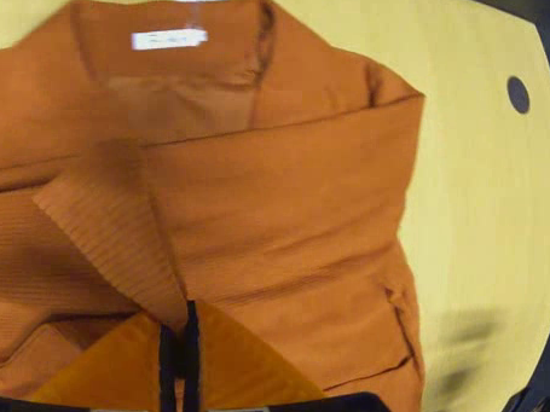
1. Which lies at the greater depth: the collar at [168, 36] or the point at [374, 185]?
the point at [374, 185]
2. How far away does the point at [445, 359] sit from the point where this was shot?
39.0 cm
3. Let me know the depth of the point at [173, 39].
26.0 cm
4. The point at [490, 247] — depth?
41.0 cm
